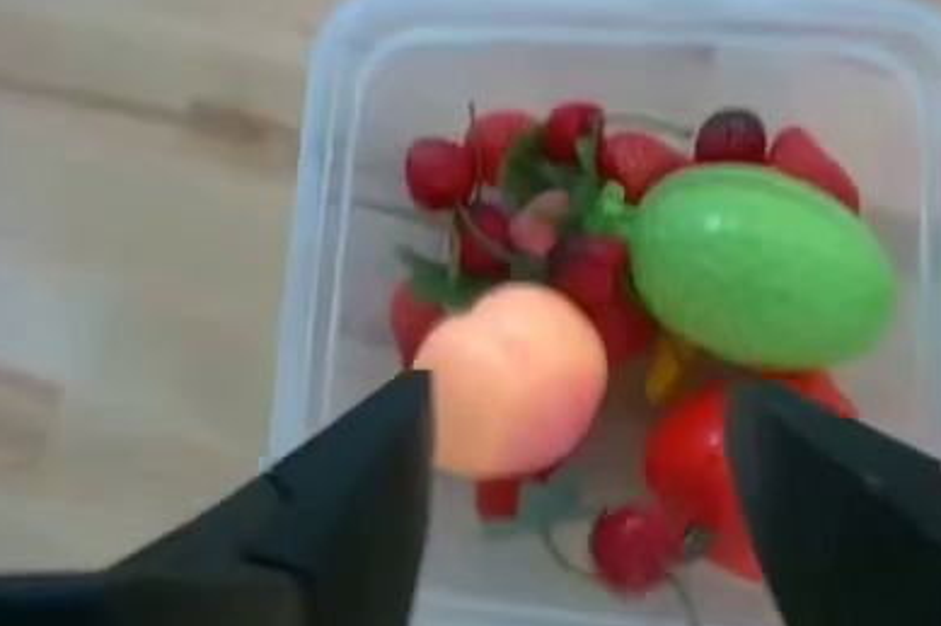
Which direction, right or left, in the camera's frame, would you tell someone to slide the produce so it sits level with the gripper side to side? Return JSON.
Answer: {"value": "left"}
A point further along the ray from the peach-pink fruit seen at x=511, y=380 past the produce lies on which side of the produce, left or right? Return JSON.
Answer: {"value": "right"}
